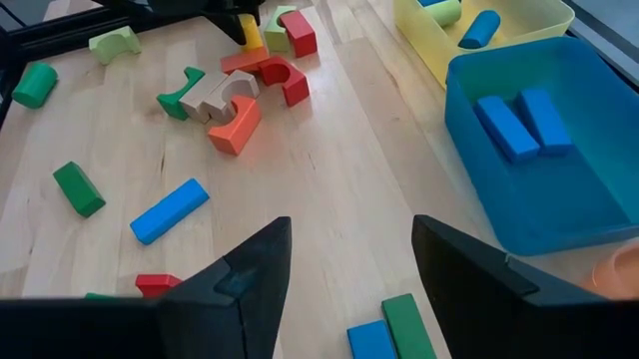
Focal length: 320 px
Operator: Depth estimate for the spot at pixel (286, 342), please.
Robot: 25.5 cm
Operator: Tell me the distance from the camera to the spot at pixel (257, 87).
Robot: 39.7 cm
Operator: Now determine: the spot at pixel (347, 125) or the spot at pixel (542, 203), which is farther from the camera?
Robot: the spot at pixel (347, 125)
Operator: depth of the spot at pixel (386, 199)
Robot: 30.9 cm
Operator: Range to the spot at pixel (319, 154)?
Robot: 34.8 cm
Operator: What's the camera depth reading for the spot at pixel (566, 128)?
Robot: 31.8 cm
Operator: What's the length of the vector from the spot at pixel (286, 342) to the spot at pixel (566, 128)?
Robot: 33.2 cm
